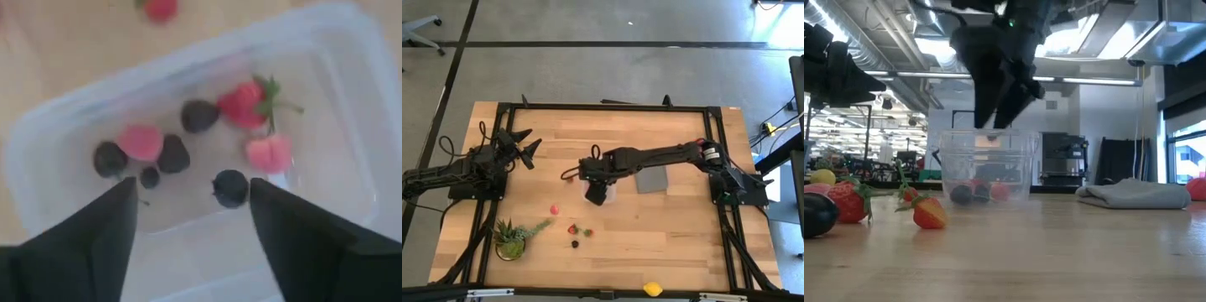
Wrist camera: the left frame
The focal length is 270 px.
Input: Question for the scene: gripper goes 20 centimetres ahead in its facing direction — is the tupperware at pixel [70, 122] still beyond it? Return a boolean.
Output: False
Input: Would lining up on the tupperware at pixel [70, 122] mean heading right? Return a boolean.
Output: False
